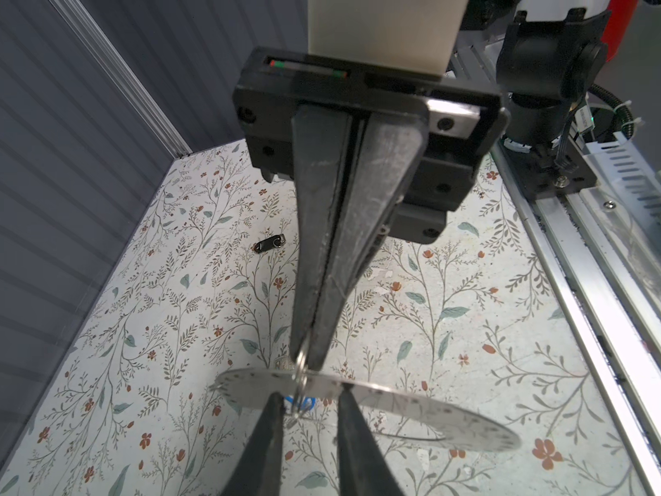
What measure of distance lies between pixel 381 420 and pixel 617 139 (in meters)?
0.429

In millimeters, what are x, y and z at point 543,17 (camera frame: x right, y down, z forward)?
(205, -209, 288)

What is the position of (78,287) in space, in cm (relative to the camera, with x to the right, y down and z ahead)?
(-49.7, 7.3, 50.8)

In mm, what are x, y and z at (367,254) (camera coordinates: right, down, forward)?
(13, 2, 103)

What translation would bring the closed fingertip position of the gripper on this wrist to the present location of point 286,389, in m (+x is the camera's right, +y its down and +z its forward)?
(-0.008, -0.002, 0.008)

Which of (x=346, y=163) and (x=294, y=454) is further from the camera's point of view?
(x=294, y=454)

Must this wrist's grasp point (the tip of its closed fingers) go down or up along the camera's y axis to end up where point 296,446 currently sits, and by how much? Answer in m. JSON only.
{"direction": "down", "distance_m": 0.137}

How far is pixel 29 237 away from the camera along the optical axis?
44.2cm

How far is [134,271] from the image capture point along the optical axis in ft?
1.697

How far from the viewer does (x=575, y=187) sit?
348mm

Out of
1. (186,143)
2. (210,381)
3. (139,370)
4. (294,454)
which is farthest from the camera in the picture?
(186,143)

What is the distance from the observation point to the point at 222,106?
0.703 m

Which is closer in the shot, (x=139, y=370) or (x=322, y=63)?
(x=322, y=63)

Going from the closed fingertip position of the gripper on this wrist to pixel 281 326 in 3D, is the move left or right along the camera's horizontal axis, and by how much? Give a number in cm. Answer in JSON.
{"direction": "left", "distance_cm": 5.8}

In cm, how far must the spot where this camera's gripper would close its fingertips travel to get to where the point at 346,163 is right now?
8.0

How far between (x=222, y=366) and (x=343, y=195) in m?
0.337

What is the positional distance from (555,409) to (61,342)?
716 mm

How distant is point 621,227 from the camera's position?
1.024 feet

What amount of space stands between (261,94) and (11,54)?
0.690 meters

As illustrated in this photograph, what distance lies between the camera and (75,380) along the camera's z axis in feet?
1.335

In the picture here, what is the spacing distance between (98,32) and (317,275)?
83.4 cm

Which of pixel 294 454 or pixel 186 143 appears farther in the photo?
pixel 186 143

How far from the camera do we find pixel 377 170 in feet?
0.303

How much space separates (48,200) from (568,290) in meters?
0.789

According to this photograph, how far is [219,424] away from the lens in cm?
31.3

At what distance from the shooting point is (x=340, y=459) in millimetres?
86

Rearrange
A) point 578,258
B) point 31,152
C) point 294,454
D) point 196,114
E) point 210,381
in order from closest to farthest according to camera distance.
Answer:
1. point 294,454
2. point 578,258
3. point 210,381
4. point 31,152
5. point 196,114
